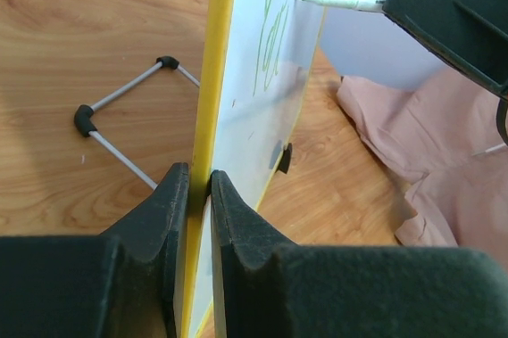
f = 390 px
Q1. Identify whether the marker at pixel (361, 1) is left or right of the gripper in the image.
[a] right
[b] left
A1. [a] right

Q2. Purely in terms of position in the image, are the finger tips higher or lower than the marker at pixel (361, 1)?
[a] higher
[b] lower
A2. [b] lower

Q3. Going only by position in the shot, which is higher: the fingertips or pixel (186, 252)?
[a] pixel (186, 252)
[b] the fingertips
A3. [b] the fingertips

